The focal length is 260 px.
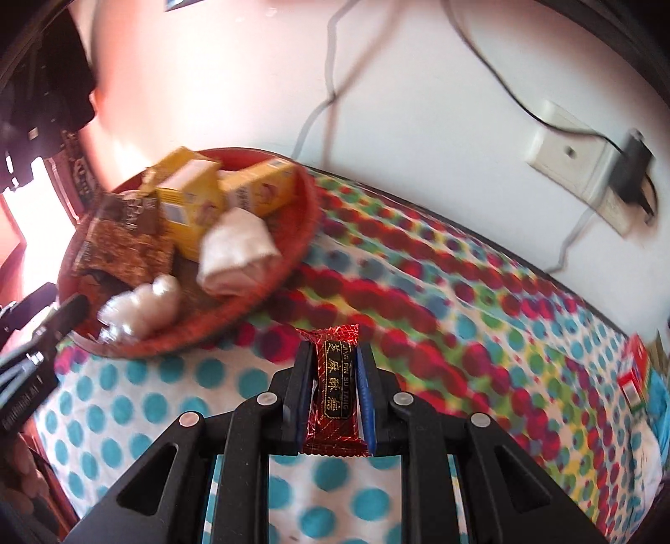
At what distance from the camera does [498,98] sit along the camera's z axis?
0.179 m

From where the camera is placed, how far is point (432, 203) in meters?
0.312

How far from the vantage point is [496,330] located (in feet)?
0.668

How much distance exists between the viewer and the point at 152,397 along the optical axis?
0.137 m

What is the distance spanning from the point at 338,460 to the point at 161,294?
0.562 ft

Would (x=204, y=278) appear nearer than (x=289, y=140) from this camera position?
Yes

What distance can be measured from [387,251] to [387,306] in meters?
0.067

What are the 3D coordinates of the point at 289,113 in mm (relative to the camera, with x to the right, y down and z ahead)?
(-75, -250, 324)

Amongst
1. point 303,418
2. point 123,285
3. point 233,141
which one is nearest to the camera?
point 303,418

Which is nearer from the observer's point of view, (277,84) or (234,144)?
(277,84)

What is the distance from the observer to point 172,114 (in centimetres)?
44.5

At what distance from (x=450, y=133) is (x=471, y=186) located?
0.228ft

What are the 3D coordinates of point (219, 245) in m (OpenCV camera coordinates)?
(-0.093, -0.025, 0.182)

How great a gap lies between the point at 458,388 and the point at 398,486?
8.7 cm

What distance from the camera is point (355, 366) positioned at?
0.102 m

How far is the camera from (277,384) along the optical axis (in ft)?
0.278

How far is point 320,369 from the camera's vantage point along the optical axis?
0.327ft
